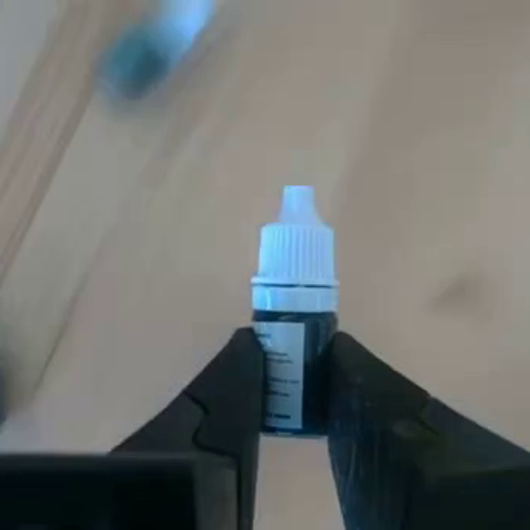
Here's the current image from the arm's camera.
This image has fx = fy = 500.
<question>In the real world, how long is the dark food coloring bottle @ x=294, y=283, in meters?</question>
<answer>0.051 meters</answer>
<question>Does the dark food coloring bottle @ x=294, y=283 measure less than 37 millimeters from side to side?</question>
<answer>Yes</answer>
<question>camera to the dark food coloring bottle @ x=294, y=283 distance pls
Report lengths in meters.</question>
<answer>0.098 meters</answer>
